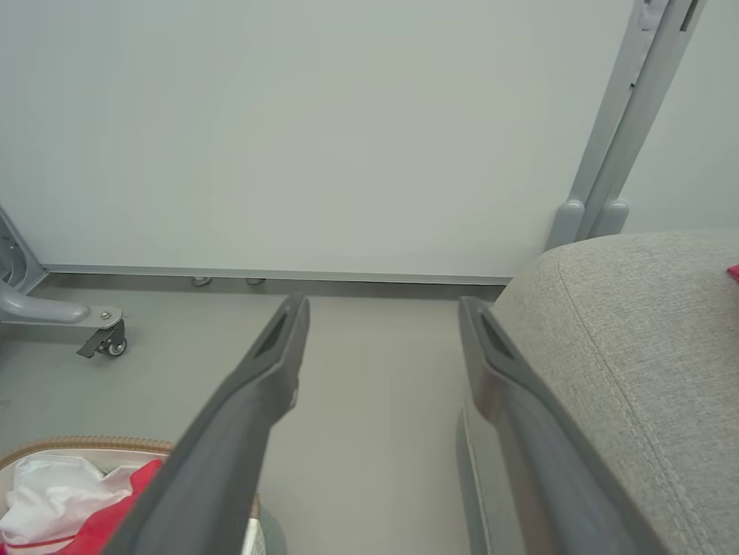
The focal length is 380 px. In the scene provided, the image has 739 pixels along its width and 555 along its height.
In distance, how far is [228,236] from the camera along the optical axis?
64.0 centimetres

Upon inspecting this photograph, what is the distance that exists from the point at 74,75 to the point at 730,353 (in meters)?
0.72

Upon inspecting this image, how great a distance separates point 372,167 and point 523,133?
21.1cm

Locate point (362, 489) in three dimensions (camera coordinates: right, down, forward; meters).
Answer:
(-0.008, 0.270, 0.479)

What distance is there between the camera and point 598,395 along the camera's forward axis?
22.6 cm

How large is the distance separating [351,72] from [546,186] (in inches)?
12.62

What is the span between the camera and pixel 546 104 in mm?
482

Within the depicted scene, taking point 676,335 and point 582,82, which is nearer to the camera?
point 676,335

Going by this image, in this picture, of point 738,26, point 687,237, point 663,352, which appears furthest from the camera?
point 738,26

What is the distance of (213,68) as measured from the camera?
0.47 m

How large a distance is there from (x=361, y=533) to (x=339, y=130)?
51.0 cm

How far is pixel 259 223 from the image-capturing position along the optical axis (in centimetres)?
62.0

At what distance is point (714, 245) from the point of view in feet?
0.94

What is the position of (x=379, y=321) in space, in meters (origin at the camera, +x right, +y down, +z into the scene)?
(0.020, 0.082, 0.698)

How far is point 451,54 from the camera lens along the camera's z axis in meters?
0.45

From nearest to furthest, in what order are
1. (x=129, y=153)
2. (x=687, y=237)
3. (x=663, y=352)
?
(x=663, y=352)
(x=687, y=237)
(x=129, y=153)

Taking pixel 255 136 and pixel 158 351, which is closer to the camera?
pixel 255 136

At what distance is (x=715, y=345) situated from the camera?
213 millimetres

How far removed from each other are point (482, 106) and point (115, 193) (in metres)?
0.57

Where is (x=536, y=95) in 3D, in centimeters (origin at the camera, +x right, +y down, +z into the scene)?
(21.4, -23.2, 47.5)

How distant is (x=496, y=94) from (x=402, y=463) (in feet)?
1.63

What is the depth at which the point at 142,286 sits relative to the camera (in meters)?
0.78

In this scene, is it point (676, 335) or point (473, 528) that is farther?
point (473, 528)
